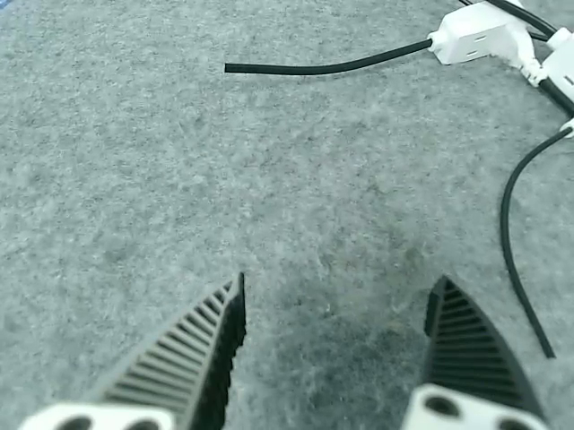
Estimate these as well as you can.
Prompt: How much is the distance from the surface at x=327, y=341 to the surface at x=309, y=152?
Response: 8.6cm or so.

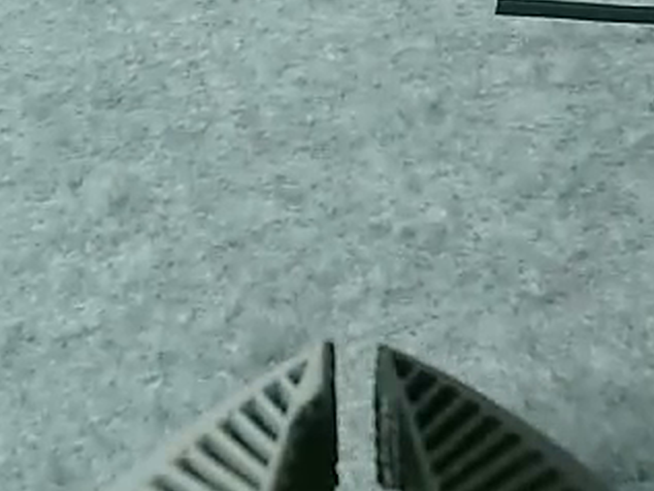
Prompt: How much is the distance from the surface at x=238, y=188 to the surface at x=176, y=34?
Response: 7.4cm or so.

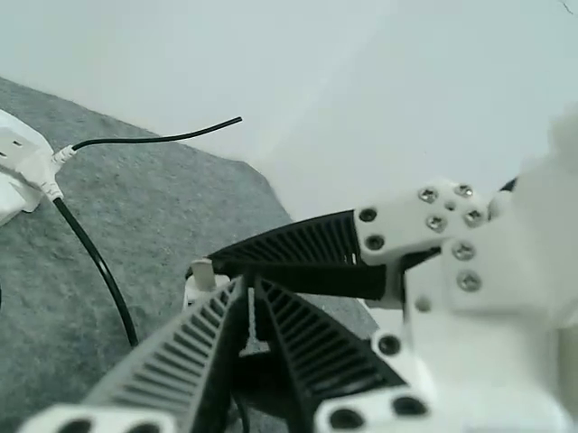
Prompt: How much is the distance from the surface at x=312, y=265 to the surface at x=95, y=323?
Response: 14.7cm or so.

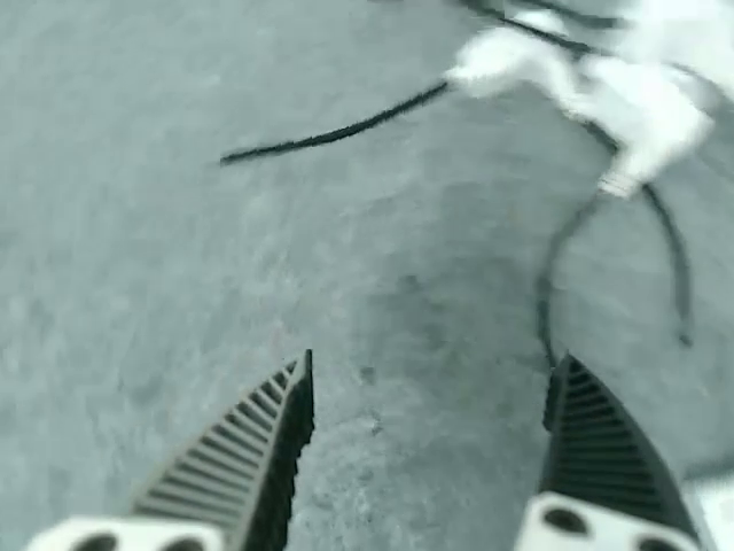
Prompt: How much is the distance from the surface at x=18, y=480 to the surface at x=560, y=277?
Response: 23.9cm or so.

